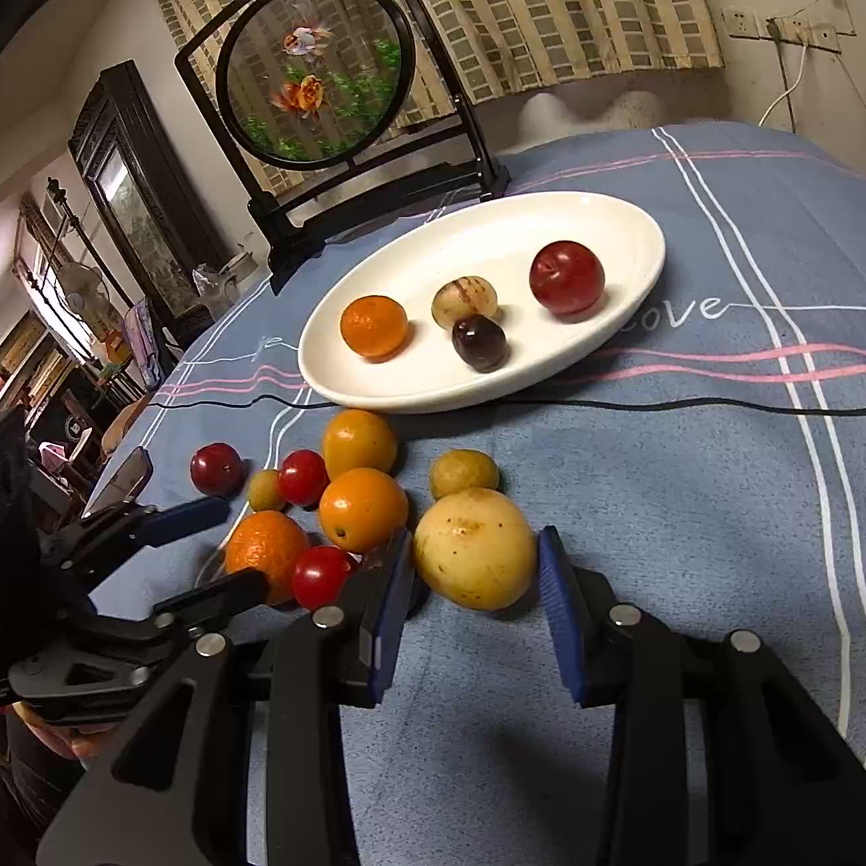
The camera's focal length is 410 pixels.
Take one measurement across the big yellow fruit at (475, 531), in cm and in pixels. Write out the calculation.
True size ≈ 3.7 cm
Endpoints: (475, 488), (475, 609)
Apparent size = 609 − 488 = 121 px
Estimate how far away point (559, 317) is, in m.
0.23
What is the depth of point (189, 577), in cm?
20.8
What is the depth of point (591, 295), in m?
0.21
